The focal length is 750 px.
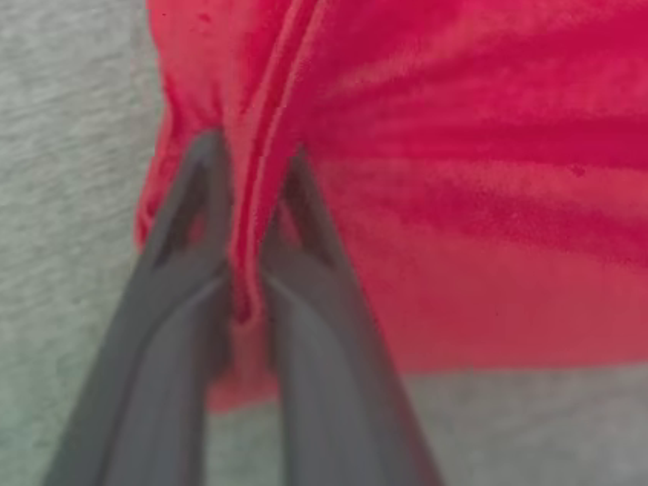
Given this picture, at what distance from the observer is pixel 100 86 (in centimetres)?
10.9

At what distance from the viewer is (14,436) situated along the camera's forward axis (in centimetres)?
11.0

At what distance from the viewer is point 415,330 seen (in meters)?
0.11

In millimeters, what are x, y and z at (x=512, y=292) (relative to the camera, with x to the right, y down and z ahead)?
(27, 7, 112)

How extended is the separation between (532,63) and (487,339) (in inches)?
1.58

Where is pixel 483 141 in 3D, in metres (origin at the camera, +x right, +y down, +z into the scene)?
(0.023, -0.015, 0.108)

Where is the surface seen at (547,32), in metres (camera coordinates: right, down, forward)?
(0.032, -0.030, 0.106)

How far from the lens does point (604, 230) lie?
11.2cm

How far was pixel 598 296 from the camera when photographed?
114mm

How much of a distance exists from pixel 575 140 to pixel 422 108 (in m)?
0.02

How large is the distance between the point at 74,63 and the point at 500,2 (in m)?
0.06

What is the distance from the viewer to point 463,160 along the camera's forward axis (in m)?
0.11

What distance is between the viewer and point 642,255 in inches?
4.46

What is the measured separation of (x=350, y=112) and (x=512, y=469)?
5.7 cm

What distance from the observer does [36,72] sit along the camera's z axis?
0.353 ft

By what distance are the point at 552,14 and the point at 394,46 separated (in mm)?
24

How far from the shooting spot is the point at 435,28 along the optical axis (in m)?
0.10
